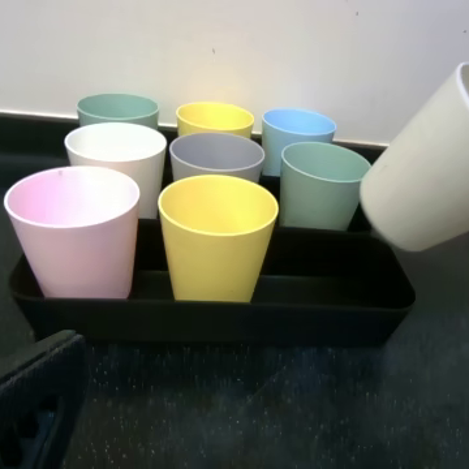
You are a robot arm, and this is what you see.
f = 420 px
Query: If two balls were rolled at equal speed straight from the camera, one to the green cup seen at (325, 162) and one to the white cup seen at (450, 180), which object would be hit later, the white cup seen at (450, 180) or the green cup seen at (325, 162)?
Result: the green cup
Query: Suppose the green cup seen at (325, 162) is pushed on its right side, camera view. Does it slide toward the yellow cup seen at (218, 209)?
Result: yes
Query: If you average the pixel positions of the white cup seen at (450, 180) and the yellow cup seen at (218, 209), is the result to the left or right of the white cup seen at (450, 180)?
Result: left
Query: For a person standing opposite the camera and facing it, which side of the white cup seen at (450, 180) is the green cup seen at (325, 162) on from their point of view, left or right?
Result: right
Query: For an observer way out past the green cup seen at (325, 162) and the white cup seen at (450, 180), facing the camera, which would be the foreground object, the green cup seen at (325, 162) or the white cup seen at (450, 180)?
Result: the green cup
